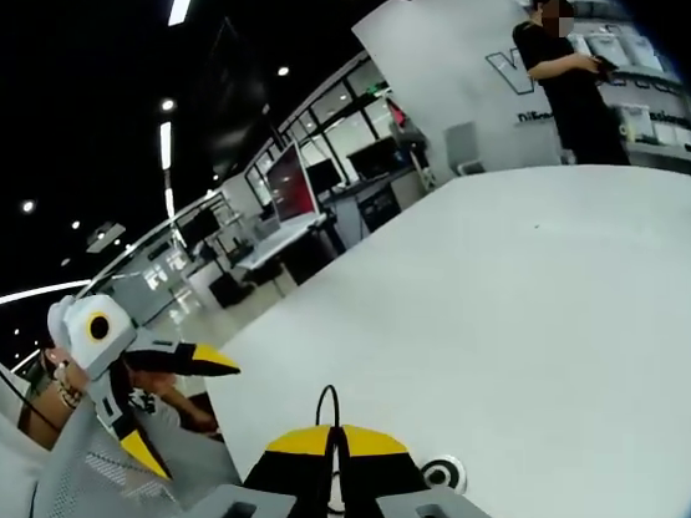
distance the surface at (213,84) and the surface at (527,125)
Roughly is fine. About 298 cm.
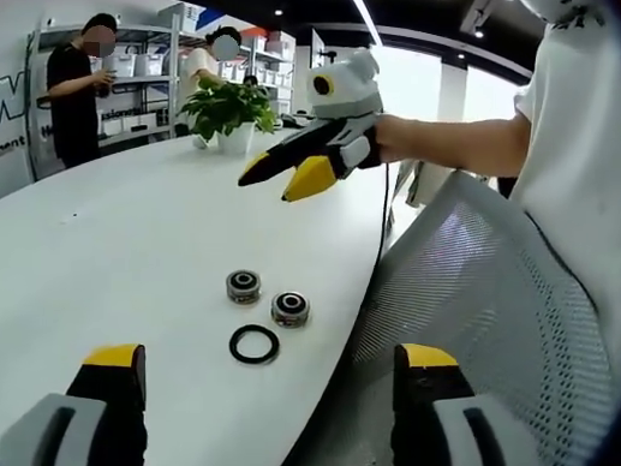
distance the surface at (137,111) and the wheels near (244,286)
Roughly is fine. About 312 cm.
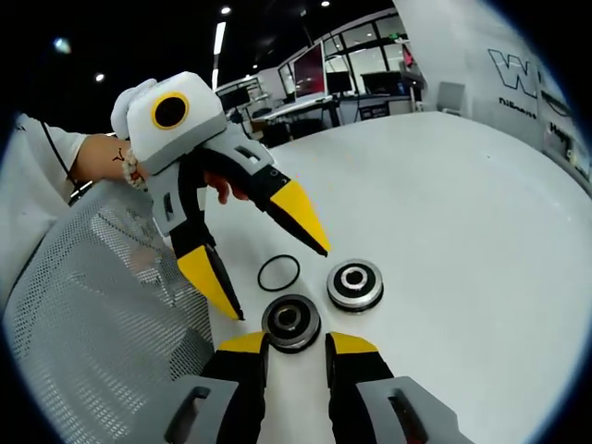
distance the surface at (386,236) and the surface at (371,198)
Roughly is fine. About 7 cm.
